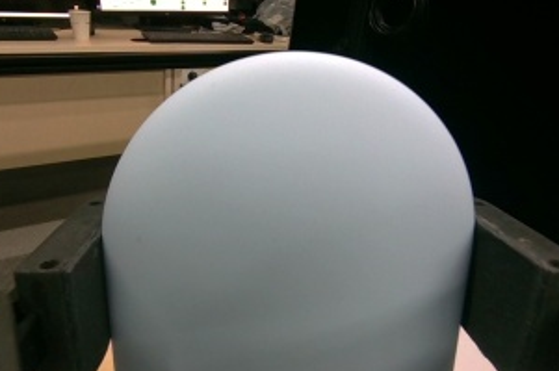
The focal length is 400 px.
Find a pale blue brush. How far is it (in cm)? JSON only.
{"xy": [286, 242], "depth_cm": 7.0}
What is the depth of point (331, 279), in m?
0.071
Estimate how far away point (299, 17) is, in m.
1.261
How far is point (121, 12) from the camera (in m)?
1.715
